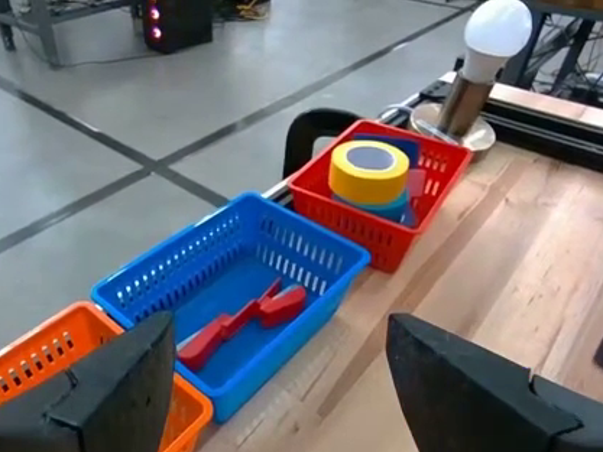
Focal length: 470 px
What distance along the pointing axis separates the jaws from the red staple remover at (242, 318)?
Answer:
Close to 20.2 cm.
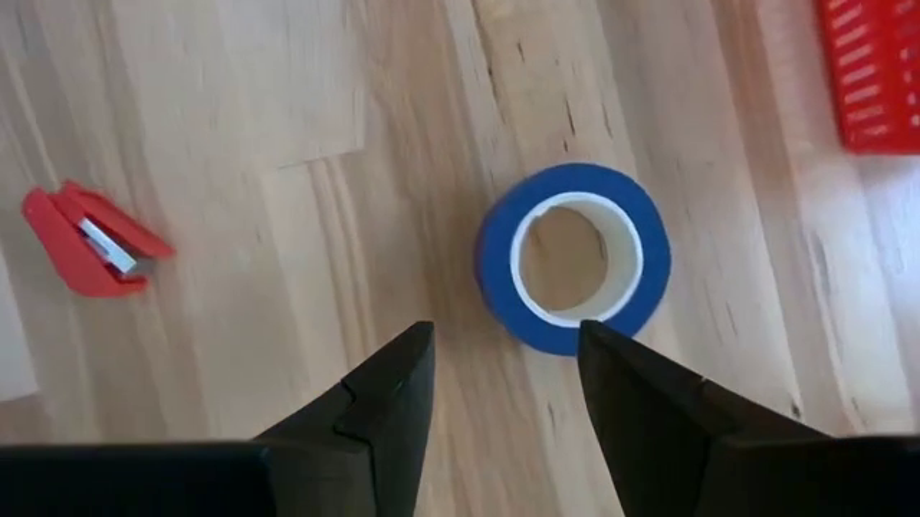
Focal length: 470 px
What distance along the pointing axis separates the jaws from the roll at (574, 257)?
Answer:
Close to 6.3 cm.
